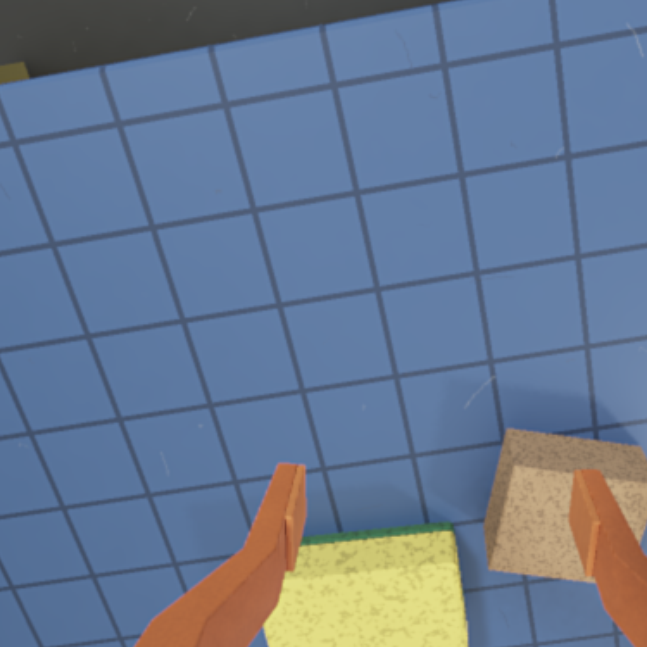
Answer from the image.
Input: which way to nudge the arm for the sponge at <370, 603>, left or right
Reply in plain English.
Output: It's left for the sponge at <370, 603>.
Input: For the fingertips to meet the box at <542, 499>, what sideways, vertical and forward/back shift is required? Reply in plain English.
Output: The box at <542, 499> is 50 millimetres to the right, 90 millimetres down and 118 millimetres forward.
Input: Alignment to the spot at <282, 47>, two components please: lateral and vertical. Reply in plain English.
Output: Translate 55 millimetres to the left and 98 millimetres up.
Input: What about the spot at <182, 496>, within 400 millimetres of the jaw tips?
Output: yes
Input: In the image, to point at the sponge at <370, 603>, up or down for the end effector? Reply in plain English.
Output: Nudge it down.
